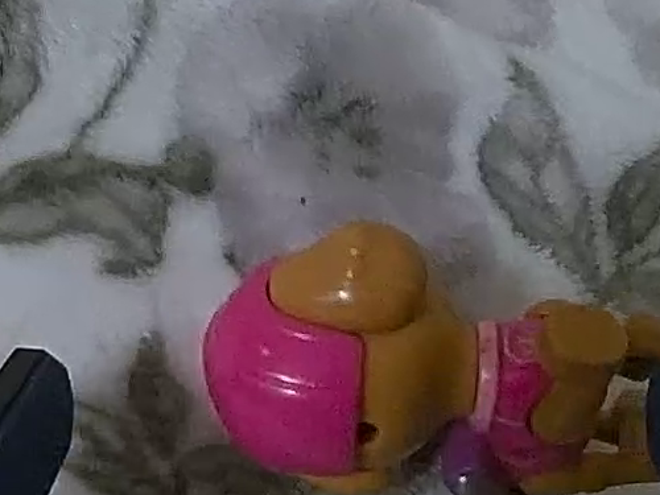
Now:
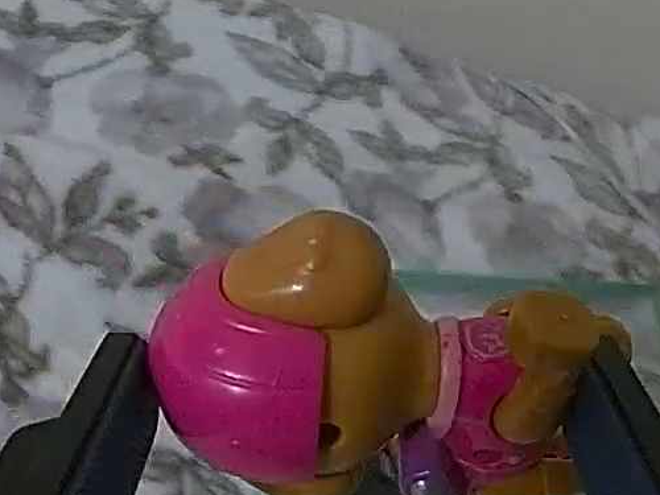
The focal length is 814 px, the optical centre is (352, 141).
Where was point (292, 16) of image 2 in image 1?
out of view
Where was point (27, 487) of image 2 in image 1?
on the gripper
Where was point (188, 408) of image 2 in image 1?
on the gripper
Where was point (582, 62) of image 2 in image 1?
out of view
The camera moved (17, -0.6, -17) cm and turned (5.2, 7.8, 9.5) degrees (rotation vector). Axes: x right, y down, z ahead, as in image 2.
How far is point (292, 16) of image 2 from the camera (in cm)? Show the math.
Match in image 1: out of view, so can't triangulate
Depth ≈ 49.2 cm
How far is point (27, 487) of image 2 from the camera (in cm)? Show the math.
Match in image 1: it moves with the camera, so can't triangulate
Depth ≈ 8.0 cm
